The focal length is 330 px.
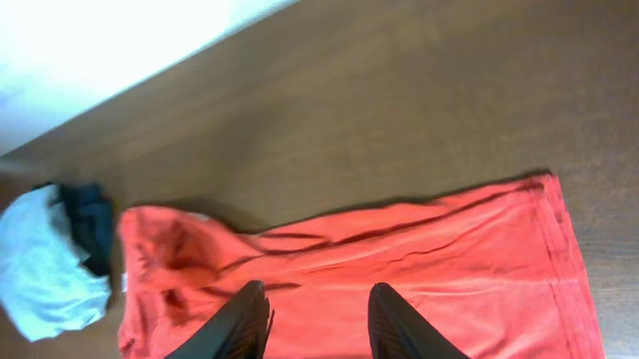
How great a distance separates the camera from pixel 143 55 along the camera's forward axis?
56.5cm

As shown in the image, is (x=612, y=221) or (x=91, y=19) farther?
(x=91, y=19)

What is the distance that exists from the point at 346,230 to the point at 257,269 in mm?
135

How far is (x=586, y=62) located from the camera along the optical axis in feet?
1.023

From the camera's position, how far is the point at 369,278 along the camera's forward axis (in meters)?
0.370

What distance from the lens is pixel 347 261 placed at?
0.389m

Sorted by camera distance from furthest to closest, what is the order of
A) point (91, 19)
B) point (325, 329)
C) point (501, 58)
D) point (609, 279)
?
point (91, 19) → point (325, 329) → point (501, 58) → point (609, 279)

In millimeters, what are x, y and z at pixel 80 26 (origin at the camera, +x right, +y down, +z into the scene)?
(-358, -231, 487)

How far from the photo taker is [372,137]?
1.322 feet

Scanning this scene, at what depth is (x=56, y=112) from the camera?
71.5cm

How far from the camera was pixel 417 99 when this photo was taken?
1.256 feet

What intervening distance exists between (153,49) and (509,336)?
0.650 meters

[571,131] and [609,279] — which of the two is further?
[571,131]

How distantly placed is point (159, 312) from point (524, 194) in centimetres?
54.8

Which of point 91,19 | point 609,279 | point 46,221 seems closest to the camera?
point 609,279

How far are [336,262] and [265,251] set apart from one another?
4.18 inches

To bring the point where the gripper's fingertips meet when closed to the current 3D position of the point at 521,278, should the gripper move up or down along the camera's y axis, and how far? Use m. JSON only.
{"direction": "down", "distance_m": 0.063}

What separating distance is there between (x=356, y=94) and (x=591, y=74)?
24.0 cm

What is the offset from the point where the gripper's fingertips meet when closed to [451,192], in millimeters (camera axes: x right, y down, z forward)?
(149, -19, 260)

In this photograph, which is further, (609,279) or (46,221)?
(46,221)

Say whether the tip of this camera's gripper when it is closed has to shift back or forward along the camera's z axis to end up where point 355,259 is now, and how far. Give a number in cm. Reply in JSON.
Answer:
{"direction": "forward", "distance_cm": 29.0}

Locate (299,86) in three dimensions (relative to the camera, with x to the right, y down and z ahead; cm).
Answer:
(-2.5, -13.2, 46.2)

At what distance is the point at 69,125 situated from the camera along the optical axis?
2.430 ft

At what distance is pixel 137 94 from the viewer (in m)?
0.634

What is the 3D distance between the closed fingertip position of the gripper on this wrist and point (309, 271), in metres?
0.320

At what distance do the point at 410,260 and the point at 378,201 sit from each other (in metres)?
0.077

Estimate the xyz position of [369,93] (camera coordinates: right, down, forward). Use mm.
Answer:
(68, -108, 411)
